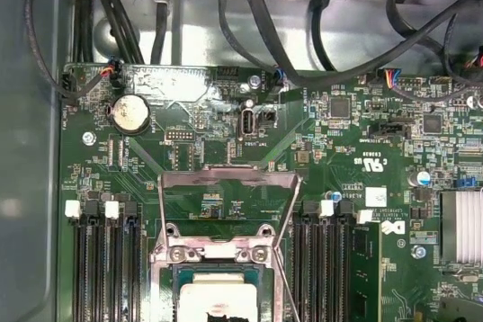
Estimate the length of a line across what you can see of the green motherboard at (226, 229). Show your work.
Actual size ≈ 22.8 cm
Opposite edges: (58, 229), (441, 229)
Size in the image = 441 - 58 = 383 px
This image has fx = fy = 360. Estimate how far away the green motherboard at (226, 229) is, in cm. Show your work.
Distance = focal length × actual size / size in the image = 360 × 22.8 / 383 = 21.4 cm
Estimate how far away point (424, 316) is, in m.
0.203
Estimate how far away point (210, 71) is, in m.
0.211
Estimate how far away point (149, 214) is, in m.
0.206
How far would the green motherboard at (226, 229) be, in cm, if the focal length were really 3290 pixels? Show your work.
Distance = focal length × actual size / size in the image = 3290 × 22.8 / 383 = 195.9 cm
